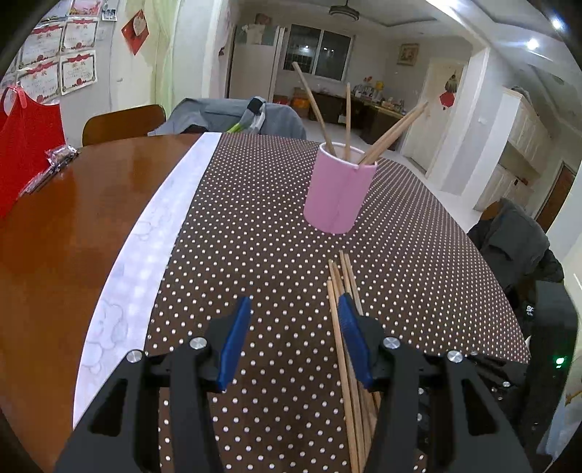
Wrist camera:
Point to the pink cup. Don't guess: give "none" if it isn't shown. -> (339, 189)
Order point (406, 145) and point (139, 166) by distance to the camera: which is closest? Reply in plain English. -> In this photo, of point (406, 145) and point (139, 166), the one closer to the camera is point (139, 166).
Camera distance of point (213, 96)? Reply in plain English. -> In camera coordinates, point (213, 96) has a depth of 1879 mm.
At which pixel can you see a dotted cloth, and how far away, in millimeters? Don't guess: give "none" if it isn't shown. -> (255, 218), 302 mm
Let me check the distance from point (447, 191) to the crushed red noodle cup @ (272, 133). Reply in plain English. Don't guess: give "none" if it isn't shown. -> none
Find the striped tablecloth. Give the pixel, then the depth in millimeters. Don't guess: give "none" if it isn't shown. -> none
